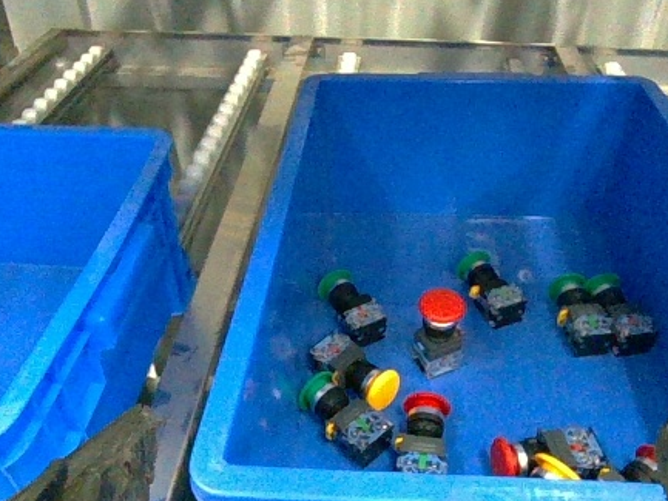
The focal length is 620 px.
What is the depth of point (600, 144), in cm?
66.0
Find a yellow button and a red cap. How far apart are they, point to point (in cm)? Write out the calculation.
Yellow button: at (384, 384), depth ≈ 50.6 cm
Red cap: at (443, 307), depth ≈ 50.8 cm
Gap across the image ≈ 8.0 cm
Depth gap = 50.8 - 50.6 = 0.2 cm
Distance = √(gap across the image² + depth gap²) = √(8.0² + 0.2²) = 8.0 cm
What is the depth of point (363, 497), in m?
0.279
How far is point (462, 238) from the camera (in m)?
0.706
